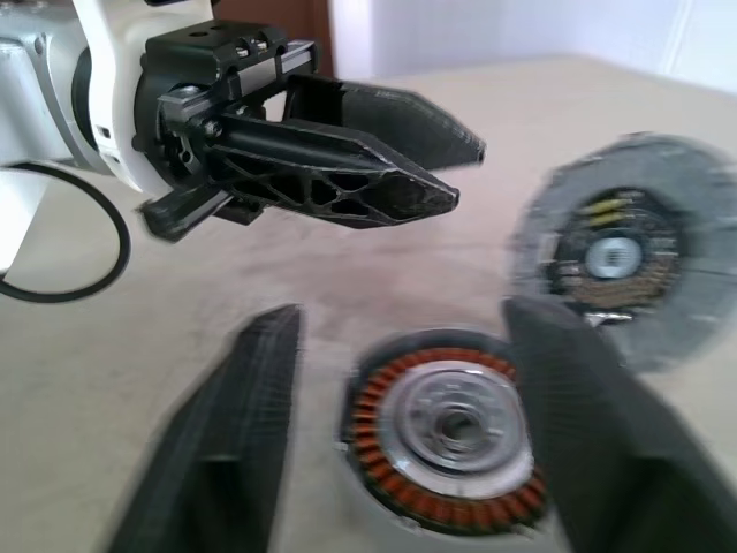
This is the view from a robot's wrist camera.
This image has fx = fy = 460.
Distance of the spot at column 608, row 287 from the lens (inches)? It's about 6.9 inches away.
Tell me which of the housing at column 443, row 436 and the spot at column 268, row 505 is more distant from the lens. The housing at column 443, row 436, by depth.
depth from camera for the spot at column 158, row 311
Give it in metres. Estimated at 0.266 metres.
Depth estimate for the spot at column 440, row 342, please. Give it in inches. Approximately 8.1 inches.
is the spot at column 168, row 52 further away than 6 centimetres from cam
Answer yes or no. yes
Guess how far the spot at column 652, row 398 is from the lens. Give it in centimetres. It's about 6.7 centimetres away.
